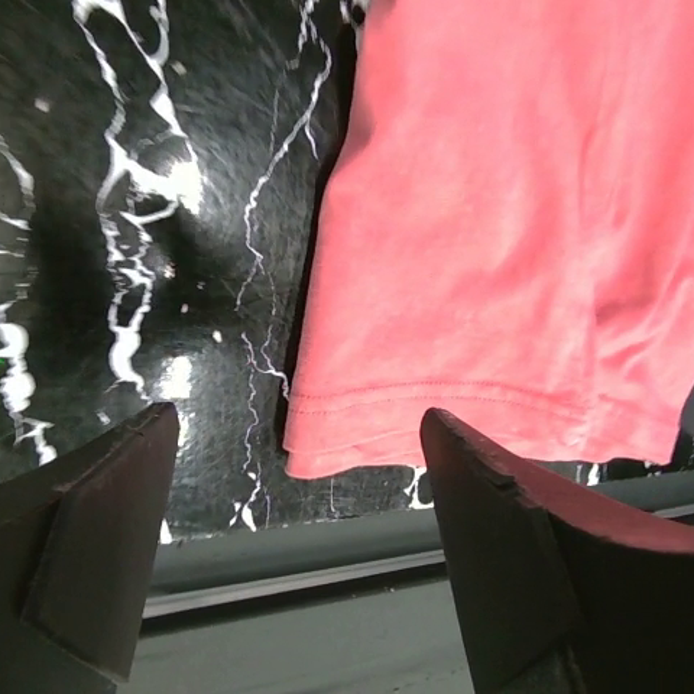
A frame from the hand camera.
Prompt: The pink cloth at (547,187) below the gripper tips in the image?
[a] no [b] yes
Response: a

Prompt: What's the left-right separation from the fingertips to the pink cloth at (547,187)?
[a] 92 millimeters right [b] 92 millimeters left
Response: a

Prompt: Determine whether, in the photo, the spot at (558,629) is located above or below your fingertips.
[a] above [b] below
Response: b

